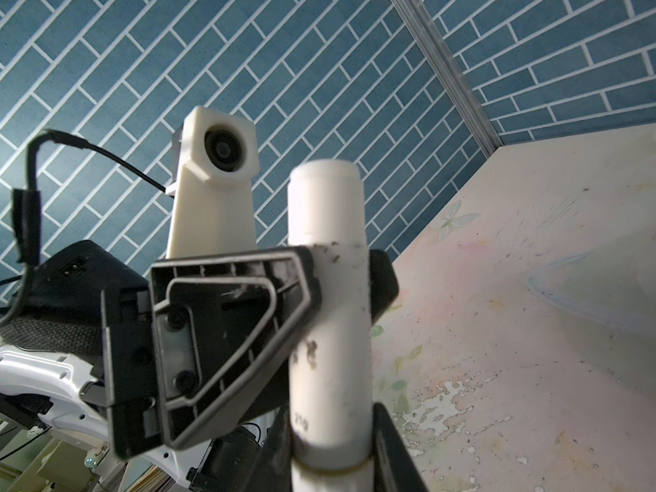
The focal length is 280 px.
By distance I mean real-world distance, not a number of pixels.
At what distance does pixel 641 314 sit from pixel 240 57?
702mm

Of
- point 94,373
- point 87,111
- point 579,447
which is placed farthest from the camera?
point 87,111

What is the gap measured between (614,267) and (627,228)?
57 mm

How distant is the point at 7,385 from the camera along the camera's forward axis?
0.872 ft

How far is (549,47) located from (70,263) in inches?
26.88

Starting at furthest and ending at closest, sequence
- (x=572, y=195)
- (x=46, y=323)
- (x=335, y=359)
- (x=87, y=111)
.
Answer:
(x=87, y=111) > (x=572, y=195) > (x=46, y=323) > (x=335, y=359)

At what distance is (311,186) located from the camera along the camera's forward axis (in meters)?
0.076

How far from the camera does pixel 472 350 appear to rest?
36.7 cm

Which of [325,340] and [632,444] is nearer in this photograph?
[325,340]

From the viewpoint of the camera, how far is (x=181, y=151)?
0.144 m

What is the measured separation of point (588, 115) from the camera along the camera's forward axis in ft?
1.656

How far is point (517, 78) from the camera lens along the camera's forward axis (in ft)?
1.836

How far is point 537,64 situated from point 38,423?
87.3cm

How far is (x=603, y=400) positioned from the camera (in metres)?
0.243

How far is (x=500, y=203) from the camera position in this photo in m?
0.531

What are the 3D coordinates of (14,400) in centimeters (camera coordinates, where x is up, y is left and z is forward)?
(-15.1, 33.0, 29.1)

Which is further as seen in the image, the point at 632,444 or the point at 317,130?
the point at 317,130

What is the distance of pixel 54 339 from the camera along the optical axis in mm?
162

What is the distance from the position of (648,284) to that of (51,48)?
2.993 ft

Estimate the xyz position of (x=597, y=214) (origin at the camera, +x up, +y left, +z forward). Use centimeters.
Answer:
(3.9, -35.7, 37.4)

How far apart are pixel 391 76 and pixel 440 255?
396mm

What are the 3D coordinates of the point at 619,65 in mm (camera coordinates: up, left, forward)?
(248, -426, 422)

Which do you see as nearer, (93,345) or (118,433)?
(118,433)
